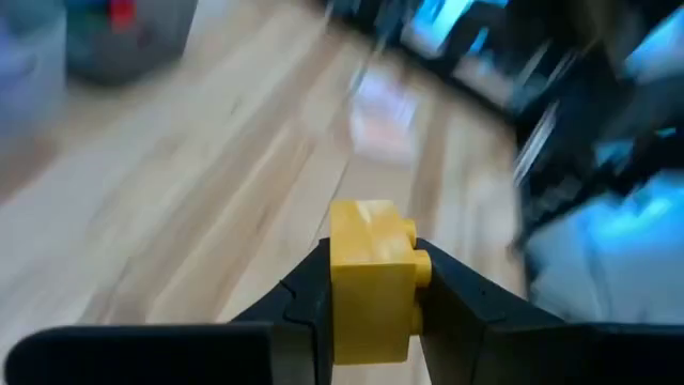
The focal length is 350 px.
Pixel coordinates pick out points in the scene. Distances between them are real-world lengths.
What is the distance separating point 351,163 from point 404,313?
356mm

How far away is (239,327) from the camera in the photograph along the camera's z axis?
0.114 ft

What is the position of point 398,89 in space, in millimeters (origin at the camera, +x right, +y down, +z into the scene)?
(90, -177, 577)

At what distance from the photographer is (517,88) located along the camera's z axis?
2.175 feet

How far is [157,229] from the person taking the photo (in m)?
0.288

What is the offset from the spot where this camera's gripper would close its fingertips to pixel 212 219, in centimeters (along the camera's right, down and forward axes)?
(-13.0, 0.3, 20.4)

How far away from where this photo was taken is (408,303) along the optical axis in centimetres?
8.4

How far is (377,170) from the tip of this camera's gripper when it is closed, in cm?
34.3

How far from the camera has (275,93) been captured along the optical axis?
17.45 inches

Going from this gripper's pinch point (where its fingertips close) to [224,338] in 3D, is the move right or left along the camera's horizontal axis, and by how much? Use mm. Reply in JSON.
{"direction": "left", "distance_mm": 22}

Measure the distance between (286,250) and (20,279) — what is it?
19.1cm

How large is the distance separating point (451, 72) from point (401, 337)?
0.666 m

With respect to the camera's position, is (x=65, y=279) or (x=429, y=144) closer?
(x=65, y=279)

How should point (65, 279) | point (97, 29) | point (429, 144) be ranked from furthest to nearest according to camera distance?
1. point (429, 144)
2. point (97, 29)
3. point (65, 279)

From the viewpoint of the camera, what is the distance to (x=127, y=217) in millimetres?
282

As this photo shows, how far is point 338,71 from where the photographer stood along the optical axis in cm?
53.4

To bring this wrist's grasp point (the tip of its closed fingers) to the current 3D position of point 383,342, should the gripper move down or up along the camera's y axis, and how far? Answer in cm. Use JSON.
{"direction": "down", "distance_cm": 1.8}

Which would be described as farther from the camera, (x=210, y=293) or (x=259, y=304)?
(x=210, y=293)

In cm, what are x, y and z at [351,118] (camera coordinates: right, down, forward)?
(1.0, -10.8, 48.3)

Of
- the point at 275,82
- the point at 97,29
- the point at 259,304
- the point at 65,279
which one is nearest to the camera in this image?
the point at 259,304

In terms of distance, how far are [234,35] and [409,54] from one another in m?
0.325

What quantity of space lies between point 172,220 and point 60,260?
80mm

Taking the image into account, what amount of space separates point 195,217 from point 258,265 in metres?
0.071

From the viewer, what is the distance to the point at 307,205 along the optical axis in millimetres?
368

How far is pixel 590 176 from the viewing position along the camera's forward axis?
705 millimetres

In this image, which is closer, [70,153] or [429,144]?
[70,153]

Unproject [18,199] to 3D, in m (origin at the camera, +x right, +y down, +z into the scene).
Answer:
(-0.243, 0.003, 0.256)
